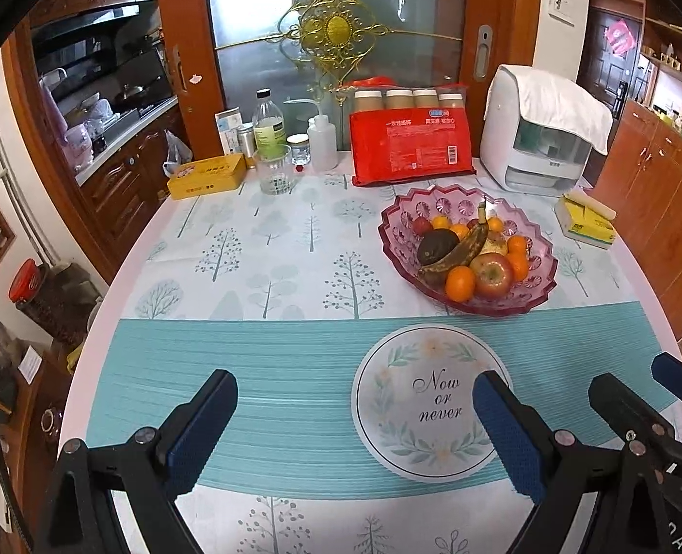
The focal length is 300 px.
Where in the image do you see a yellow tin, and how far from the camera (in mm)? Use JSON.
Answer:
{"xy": [208, 176], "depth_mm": 611}

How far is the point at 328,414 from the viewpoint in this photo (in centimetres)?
31.6

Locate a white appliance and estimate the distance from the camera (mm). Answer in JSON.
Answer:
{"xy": [538, 142], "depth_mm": 498}

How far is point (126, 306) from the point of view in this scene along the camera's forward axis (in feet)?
1.41

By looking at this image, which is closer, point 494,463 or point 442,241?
point 494,463

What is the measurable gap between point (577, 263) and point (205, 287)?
2.245 feet

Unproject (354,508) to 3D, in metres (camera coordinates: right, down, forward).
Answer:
(0.012, 0.240, 0.242)

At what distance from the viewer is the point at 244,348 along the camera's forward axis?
0.38 meters

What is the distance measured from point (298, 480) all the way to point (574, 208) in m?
0.70

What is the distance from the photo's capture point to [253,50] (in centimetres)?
55.8

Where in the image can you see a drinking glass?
(274, 171)

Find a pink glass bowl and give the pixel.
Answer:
(402, 214)

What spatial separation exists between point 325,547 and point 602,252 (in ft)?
2.41

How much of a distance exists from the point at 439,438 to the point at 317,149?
607 millimetres

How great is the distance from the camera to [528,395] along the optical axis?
30.7cm

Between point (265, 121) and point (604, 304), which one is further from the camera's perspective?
point (265, 121)

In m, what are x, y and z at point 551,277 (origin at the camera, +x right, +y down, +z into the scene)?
(0.296, -0.003, 0.344)

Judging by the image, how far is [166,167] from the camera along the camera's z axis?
1.51m

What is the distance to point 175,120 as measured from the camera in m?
1.61

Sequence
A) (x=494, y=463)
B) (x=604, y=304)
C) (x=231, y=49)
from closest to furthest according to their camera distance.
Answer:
1. (x=494, y=463)
2. (x=604, y=304)
3. (x=231, y=49)

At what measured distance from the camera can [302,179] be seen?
0.65m

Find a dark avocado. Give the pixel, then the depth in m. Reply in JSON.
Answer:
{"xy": [436, 246], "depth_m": 0.409}

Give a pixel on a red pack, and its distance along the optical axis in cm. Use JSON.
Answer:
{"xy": [412, 144], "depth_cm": 56.2}
